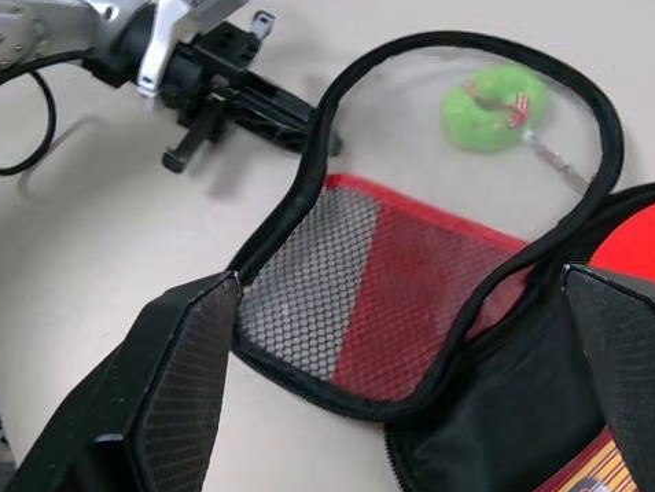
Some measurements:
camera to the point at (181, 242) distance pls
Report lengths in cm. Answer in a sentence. The point at (181, 242) sits 31.2 centimeters from the camera.
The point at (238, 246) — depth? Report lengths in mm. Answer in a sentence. From the lens, the point at (238, 246) is about 306 millimeters away.
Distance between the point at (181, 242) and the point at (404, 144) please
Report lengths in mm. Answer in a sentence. Going straight from the point at (181, 242) to the point at (404, 144) covers 146 millimeters.
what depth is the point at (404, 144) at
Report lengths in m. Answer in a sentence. From where the picture was taken, the point at (404, 144) is about 0.336 meters away.
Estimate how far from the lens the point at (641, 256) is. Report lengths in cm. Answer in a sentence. Measured from the camera, the point at (641, 256) is 27.2 centimeters away.
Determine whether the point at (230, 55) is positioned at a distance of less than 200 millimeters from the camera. No
